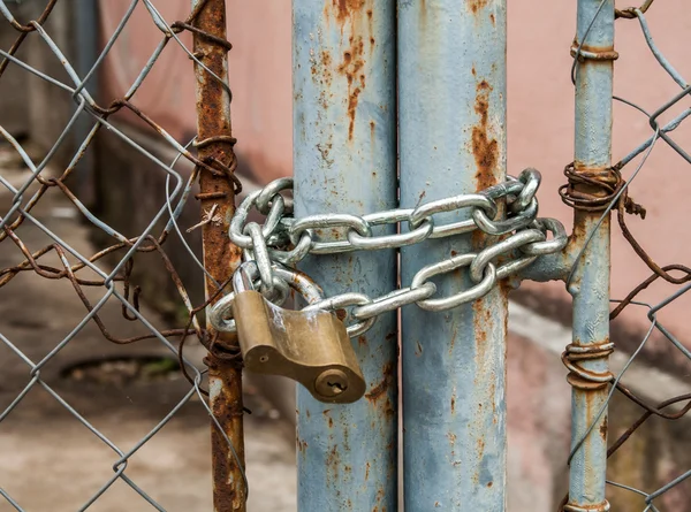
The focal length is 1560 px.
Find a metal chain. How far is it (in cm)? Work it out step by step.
Location: (362, 235)
Edges: (244, 259), (562, 231)
Size in pixels = √((562 - 244)² + (259 - 231)²) = 319 px
Actual size ≈ 16.2 cm
Depth = focal length · actual size / size in pixels = 1560 · 16.2 / 319 = 79.2 cm
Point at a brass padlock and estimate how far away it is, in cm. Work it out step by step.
Location: (295, 343)
Edges: (234, 298), (363, 394)
Size in pixels = √((363 - 234)² + (394 - 298)²) = 161 px
Actual size ≈ 7.7 cm
Depth = focal length · actual size / size in pixels = 1560 · 7.7 / 161 = 74.6 cm
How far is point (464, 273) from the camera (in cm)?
81.8
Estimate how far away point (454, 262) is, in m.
0.796
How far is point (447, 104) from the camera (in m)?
0.807
